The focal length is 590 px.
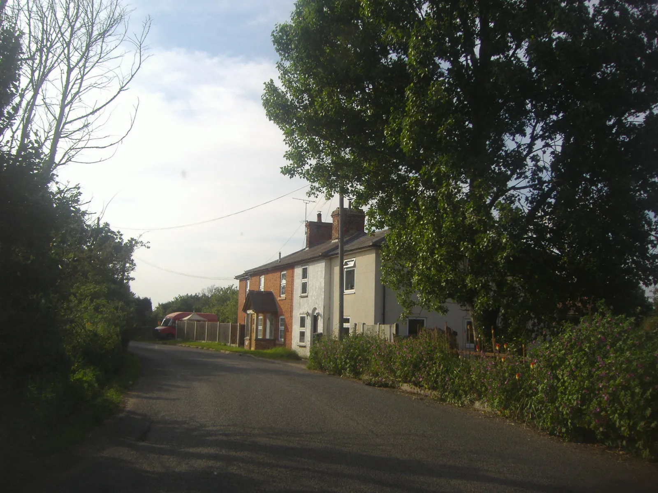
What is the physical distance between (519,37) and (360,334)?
35.6ft

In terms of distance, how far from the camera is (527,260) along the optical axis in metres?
13.2

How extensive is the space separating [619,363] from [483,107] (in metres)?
7.40

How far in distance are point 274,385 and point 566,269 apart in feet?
26.1

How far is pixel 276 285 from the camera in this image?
3769 centimetres

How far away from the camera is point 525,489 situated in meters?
6.27

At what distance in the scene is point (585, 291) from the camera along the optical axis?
13938 millimetres

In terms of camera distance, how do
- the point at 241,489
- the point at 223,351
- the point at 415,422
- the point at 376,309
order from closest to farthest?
the point at 241,489 → the point at 415,422 → the point at 376,309 → the point at 223,351

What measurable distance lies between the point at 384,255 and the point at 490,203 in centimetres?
410

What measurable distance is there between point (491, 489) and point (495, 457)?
5.09ft

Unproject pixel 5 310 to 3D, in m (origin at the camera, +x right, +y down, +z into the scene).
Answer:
(-3.57, 0.71, 6.50)

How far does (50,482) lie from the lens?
6262mm

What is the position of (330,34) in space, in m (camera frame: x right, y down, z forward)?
(0.05, -5.54, 15.38)

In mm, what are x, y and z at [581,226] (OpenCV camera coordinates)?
(5381, -417, 12547)

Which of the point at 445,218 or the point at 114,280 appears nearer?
the point at 445,218

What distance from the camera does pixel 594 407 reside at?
8438mm

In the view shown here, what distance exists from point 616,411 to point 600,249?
19.6 feet

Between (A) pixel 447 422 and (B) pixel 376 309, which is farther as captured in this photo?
(B) pixel 376 309

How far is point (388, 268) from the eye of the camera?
53.6ft

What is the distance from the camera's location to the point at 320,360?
21.9 m

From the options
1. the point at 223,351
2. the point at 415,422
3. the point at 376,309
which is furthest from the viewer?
the point at 223,351

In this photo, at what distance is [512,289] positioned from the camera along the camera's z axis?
13.5 metres

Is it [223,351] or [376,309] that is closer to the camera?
[376,309]
